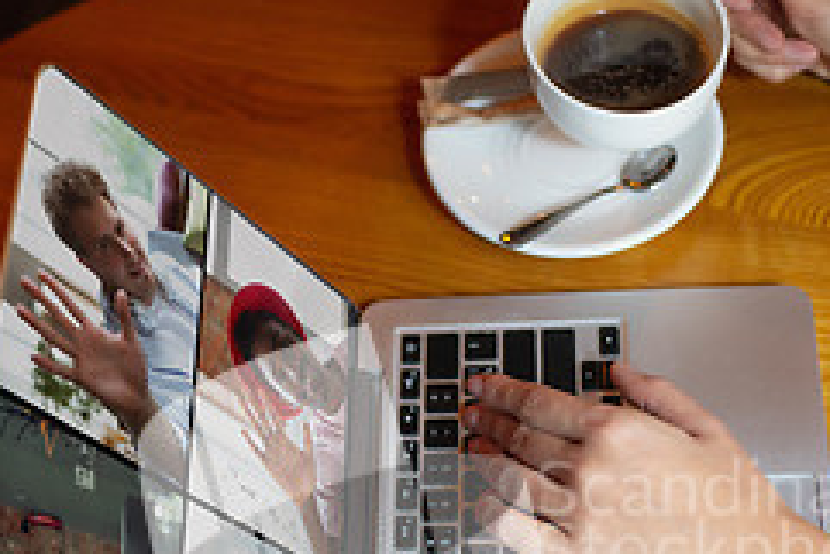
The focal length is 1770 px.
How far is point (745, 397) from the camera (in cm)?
85.0
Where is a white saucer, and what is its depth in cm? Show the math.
Position in the image: (559, 173)
Edge pixels: (421, 146), (700, 197)
Apparent span = sqrt((700 - 421)^2 + (197 - 146)^2) = 284 px
Physical span: about 14.1 cm
Distance from the camera = focal length * physical span / apparent span = 1770 * 14.1 / 284 = 87.9 cm
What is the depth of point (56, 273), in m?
0.710
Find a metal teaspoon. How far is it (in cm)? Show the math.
Position in the image: (628, 180)
Edge pixels: (501, 242), (673, 153)
Apparent span = sqrt((673 - 501)^2 + (242 - 153)^2) = 194 px
Physical span: about 9.6 cm
Distance from the camera = focal length * physical span / apparent span = 1770 * 9.6 / 194 = 87.6 cm
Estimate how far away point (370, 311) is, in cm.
87.5
